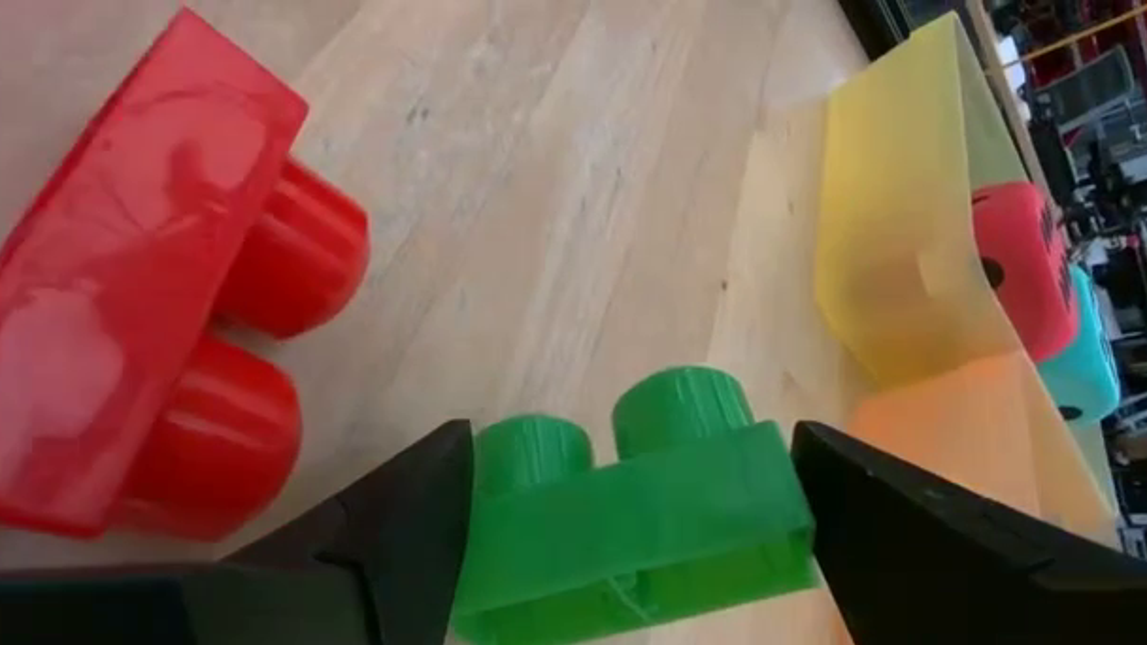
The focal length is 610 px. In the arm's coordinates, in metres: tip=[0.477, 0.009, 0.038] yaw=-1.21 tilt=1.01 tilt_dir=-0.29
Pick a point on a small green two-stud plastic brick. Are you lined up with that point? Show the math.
Small green two-stud plastic brick: at (632, 510)
Spot straight below the gripper: (638, 447)
Gap right in the image ≈ -0.011 m
Gap up in the image ≈ -0.013 m
Image right, in the arm's axes = (cos(yaw), sin(yaw)) = (cos(-1.21), sin(-1.21)) = (0.353, -0.936)
Image up, in the arm's axes = (-sin(yaw), cos(yaw)) = (0.936, 0.353)
Move = gap right · image right + gap up · image up = -0.011 · (0.353, -0.936) + (-0.013) · (0.936, 0.353) = (-0.016, 0.006) m
Goal = tip + move = (0.477, 0.009) + (-0.016, 0.006) = (0.461, 0.015) m
Length of the move = √((-0.016)² + 0.006²) = 0.017 m
Lined up (within 0.02 m)? 0.017 < 0.02, so yes
